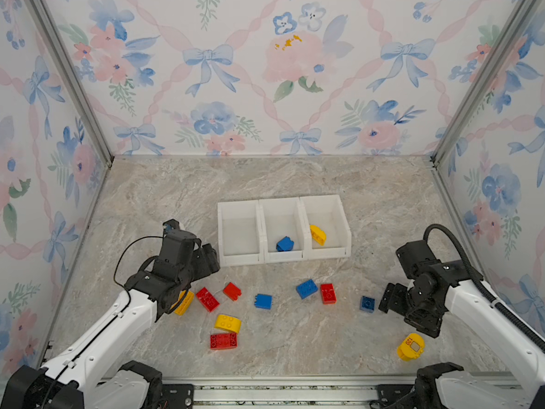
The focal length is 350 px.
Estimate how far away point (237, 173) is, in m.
1.191
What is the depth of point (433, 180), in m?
1.190
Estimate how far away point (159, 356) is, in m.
0.817
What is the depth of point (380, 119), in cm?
115.0
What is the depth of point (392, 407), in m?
0.731
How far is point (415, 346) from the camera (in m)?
0.805
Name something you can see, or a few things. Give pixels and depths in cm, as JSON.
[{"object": "dark blue lego brick", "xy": [367, 304], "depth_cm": 88.3}, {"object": "long red lego brick", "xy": [208, 300], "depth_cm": 88.6}, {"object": "yellow printed lego piece", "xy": [413, 345], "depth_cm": 80.6}, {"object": "yellow lego brick", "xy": [233, 324], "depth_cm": 85.8}, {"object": "red lego brick", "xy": [217, 340], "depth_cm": 83.2}, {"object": "small red lego brick", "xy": [230, 289], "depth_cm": 92.1}]
